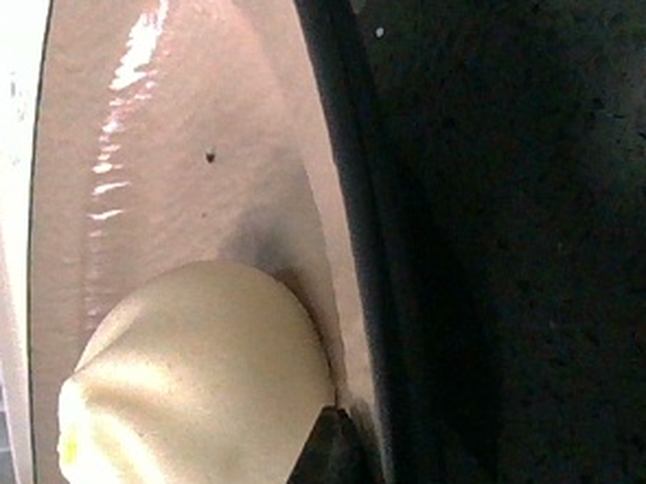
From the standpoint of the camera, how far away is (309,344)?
132 mm

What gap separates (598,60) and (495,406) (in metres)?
0.057

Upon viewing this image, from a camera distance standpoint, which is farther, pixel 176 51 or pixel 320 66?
pixel 176 51

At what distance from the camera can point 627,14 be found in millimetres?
114

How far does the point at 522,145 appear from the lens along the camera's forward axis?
133 millimetres

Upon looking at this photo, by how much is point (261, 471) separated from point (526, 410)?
43mm

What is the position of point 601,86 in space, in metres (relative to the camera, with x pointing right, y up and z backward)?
(0.037, 0.021, -0.119)

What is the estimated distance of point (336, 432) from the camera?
0.091 metres

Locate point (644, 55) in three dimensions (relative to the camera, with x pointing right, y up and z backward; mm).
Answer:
(41, 24, -112)

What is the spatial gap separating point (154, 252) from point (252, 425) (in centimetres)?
9.6

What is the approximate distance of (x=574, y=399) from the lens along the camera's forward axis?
12.7cm

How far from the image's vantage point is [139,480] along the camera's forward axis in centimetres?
12.2

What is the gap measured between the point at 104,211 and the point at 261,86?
0.293ft

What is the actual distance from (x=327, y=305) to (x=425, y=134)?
38mm

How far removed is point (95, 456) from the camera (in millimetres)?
127

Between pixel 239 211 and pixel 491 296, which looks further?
pixel 239 211

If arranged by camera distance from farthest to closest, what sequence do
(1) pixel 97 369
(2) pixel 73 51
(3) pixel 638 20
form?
(2) pixel 73 51
(1) pixel 97 369
(3) pixel 638 20

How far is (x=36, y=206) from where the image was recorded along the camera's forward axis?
0.788ft

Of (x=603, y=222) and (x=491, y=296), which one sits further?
(x=491, y=296)

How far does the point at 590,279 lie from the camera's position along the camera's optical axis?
0.123m

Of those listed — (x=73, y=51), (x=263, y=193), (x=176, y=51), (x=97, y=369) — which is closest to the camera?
(x=97, y=369)

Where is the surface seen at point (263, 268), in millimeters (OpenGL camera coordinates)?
(-11, -5, -160)

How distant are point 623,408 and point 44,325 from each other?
0.572ft
